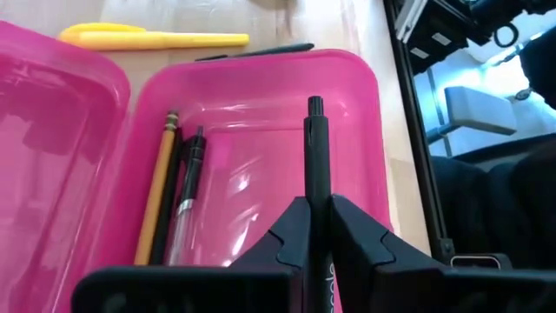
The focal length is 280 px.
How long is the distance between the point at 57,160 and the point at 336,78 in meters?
0.17

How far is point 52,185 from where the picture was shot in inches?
6.02

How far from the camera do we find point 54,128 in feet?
0.53

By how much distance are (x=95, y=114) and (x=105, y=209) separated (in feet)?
0.20

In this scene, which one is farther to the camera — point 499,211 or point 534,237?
point 499,211

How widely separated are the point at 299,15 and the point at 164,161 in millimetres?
229

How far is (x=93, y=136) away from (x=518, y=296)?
0.20m

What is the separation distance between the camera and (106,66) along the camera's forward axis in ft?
0.60

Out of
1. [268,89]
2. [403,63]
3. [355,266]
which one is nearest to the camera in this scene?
[355,266]

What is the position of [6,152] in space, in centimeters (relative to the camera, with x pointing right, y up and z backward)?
(-14.5, 0.4, -14.8)

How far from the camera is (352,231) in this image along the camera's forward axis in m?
0.07

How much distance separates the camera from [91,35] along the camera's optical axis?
18.1cm

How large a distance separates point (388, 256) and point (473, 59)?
3.45m

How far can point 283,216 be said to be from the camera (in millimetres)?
86

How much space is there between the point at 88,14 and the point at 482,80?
3.33 metres

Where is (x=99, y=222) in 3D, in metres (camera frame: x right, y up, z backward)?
(-0.103, -0.036, -0.159)

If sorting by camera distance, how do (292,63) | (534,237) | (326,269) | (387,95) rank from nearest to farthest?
(326,269) → (292,63) → (387,95) → (534,237)

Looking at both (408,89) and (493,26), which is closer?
(408,89)

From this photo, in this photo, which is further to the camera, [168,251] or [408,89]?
[408,89]

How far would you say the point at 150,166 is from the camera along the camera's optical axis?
181 mm

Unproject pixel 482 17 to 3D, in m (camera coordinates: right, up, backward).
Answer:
(0.379, 0.266, -0.522)

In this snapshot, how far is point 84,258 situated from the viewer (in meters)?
0.15

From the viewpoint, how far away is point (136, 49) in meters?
0.20
